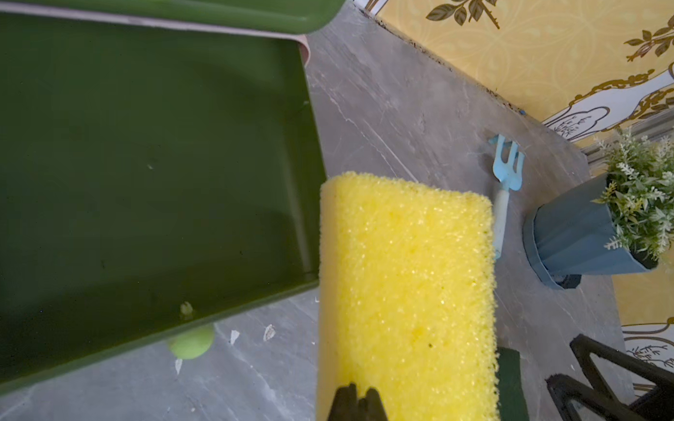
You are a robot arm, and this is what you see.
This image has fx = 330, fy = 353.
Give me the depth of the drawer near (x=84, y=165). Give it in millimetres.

About 179 millimeters from the camera.

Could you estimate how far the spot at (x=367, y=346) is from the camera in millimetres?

Looks like 95 millimeters.

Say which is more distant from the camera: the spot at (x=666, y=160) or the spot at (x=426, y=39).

I think the spot at (x=426, y=39).

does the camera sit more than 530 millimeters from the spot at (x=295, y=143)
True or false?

false

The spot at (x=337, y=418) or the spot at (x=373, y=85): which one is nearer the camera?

the spot at (x=337, y=418)

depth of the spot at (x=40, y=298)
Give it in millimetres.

That's 166 millimeters.

